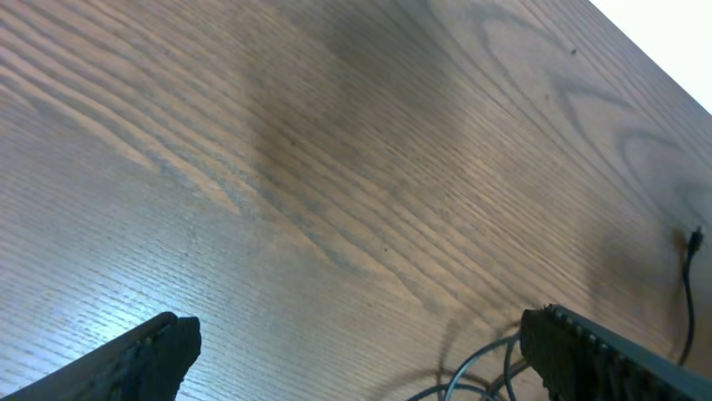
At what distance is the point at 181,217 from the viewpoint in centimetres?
24.1

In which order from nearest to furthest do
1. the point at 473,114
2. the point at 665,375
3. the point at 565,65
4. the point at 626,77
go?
the point at 665,375
the point at 473,114
the point at 565,65
the point at 626,77

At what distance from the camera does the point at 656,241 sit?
38.4 centimetres

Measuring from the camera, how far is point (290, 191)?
26.5 cm

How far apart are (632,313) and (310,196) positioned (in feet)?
1.17

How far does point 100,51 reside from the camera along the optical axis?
0.23 m

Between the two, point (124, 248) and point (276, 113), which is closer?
point (124, 248)

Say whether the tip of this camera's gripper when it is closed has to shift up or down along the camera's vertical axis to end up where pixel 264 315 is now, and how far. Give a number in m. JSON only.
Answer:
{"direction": "down", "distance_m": 0.048}

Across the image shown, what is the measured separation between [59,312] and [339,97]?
0.760ft

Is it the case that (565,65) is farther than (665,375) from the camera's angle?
Yes

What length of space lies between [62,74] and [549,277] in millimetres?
409

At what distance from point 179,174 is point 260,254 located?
0.08 metres

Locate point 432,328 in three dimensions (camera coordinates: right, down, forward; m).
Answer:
(0.061, 0.105, 0.298)

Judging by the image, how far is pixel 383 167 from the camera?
0.29 meters

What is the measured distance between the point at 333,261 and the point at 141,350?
204 millimetres

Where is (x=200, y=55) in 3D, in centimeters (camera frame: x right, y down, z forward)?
(-10.9, -10.1, 24.7)

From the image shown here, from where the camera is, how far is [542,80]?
1.119 ft

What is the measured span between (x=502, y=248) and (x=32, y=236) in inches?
13.47

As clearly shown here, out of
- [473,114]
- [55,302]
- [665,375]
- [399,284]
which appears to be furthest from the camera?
[473,114]

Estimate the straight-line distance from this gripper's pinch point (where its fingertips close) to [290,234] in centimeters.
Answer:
17.6

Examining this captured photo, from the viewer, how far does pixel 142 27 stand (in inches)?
9.32

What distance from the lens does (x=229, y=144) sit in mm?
252

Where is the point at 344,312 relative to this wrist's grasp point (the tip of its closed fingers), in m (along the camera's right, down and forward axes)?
(-0.010, 0.051, 0.180)

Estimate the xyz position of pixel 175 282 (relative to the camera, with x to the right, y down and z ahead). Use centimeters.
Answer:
(-12.2, 5.4, 23.9)

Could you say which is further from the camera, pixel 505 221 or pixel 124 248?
pixel 505 221

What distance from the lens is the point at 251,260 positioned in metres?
0.26

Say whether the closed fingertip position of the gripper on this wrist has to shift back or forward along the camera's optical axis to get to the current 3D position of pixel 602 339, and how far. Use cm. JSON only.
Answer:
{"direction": "back", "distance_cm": 2.6}
